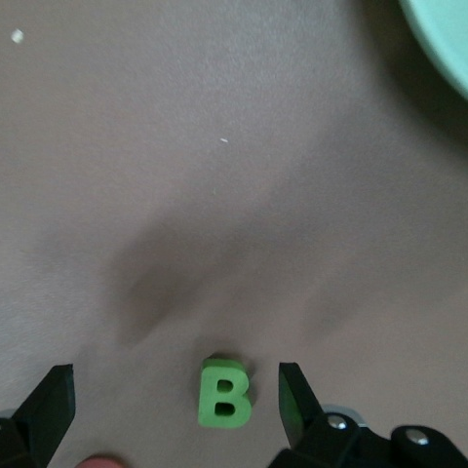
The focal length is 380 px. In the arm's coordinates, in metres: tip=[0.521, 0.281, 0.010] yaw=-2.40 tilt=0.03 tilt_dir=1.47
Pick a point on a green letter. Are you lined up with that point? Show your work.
Green letter: pixel (223, 400)
Where the gripper would land: (179, 354)
Gap right in the picture ≈ 0.021 m
Gap up in the picture ≈ -0.022 m
Picture right, in the arm's axes = (cos(yaw), sin(yaw)) = (cos(-2.40), sin(-2.40)) = (-0.737, -0.675)
Picture up, in the arm's axes = (-sin(yaw), cos(yaw)) = (0.675, -0.737)
Move = gap right × picture right + gap up × picture up = 0.021 × (-0.737, -0.675) + (-0.022) × (0.675, -0.737) = (-0.030, 0.002) m
Target = tip + move = (0.521, 0.281) + (-0.030, 0.002) = (0.491, 0.283) m
Distance to move = √((-0.030)² + 0.002²) = 0.030 m
Lined up (within 0.02 m)? 0.030 ≥ 0.02, so no
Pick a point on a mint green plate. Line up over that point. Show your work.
Mint green plate: pixel (464, 34)
Where the gripper would land: (179, 354)
Gap right in the picture ≈ 0.120 m
Gap up in the picture ≈ 0.140 m
Picture right, in the arm's axes = (cos(yaw), sin(yaw)) = (cos(-2.40), sin(-2.40)) = (-0.737, -0.675)
Picture up, in the arm's axes = (-sin(yaw), cos(yaw)) = (0.675, -0.737)
Move = gap right × picture right + gap up × picture up = 0.120 × (-0.737, -0.675) + 0.140 × (0.675, -0.737) = (0.006, -0.184) m
Target = tip + move = (0.521, 0.281) + (0.006, -0.184) = (0.527, 0.097) m
Distance to move = √(0.006² + (-0.184)²) = 0.184 m
Already lined up (within 0.02 m)? 0.184 ≥ 0.02, so no
